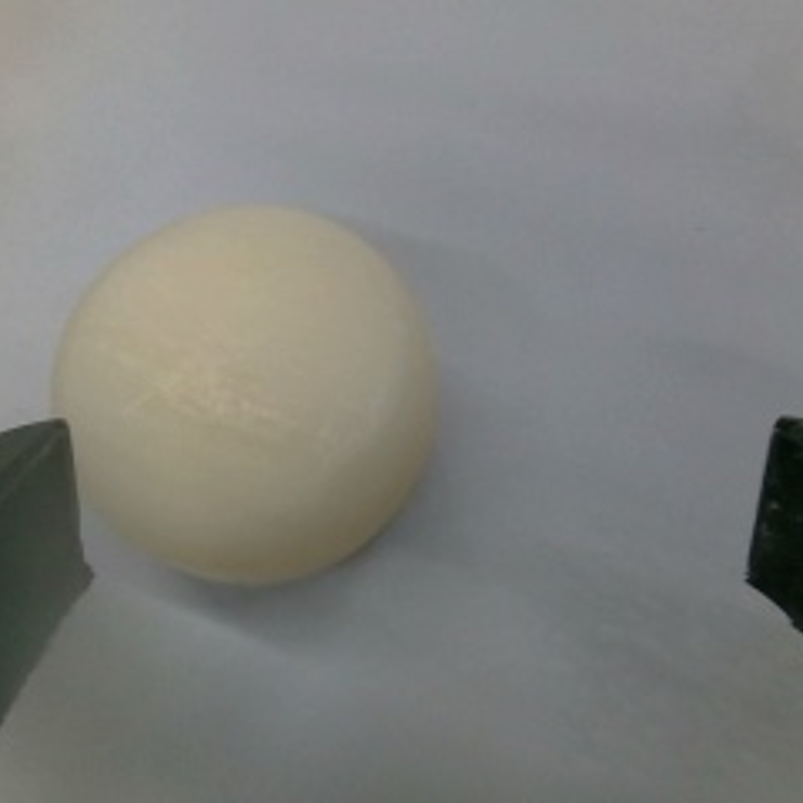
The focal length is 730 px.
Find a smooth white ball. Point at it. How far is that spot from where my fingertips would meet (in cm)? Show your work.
Where the fingertips would meet: pixel (404, 443), depth ≈ 11.2 cm
Smooth white ball: pixel (245, 376), depth ≈ 11.8 cm
Forward = object depth - fingertip depth = 11.8 - 11.2 = 0.6 cm
Right of the fingertips ≈ -2.5 cm
Down from the fingertips ≈ -1.0 cm
Straight-line distance = √(forward² + right² + down²) = √(0.6² + (-2.5)² + (-1.0)²) = 2.8 cm
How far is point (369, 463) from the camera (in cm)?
11.5
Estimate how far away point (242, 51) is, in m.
0.190
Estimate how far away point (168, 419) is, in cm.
11.7
